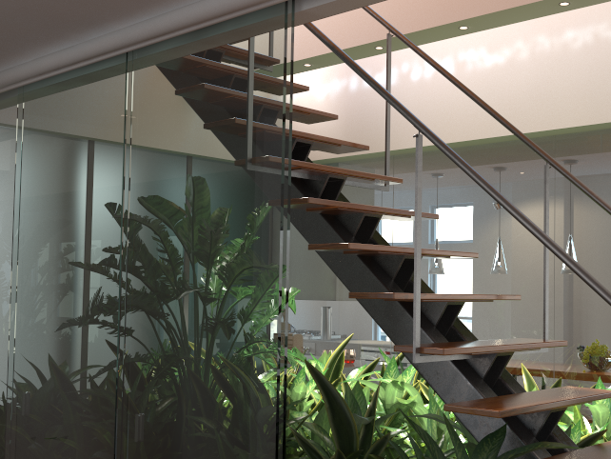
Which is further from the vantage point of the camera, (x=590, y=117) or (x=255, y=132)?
(x=590, y=117)

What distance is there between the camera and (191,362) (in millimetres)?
2994

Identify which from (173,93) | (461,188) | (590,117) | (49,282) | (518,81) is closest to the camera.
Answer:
(173,93)

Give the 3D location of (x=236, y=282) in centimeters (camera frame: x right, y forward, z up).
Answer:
(-23, 285, -18)

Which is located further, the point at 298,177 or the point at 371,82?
the point at 298,177

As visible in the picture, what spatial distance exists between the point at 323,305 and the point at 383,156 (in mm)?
1148

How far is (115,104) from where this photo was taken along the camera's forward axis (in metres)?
3.46

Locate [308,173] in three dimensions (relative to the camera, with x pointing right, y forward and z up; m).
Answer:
(0.01, 3.39, 0.22)

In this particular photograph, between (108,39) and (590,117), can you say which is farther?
(590,117)

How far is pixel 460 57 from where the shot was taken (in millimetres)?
5103

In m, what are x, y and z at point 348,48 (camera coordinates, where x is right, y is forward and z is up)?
(0.24, 4.72, 1.01)

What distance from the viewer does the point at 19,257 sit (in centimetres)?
396

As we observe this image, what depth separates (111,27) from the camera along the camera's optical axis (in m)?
3.30

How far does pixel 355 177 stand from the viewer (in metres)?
3.48

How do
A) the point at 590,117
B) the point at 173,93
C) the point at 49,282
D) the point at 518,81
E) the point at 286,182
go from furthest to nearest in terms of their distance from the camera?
the point at 518,81, the point at 590,117, the point at 49,282, the point at 173,93, the point at 286,182

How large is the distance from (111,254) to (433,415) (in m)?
1.42

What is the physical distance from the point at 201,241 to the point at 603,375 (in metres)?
2.56

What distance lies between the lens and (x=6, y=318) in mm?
4100

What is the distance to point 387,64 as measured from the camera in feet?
12.4

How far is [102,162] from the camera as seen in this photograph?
350cm

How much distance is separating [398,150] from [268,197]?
282cm

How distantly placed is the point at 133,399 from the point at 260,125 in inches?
46.8

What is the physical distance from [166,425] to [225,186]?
0.90 meters
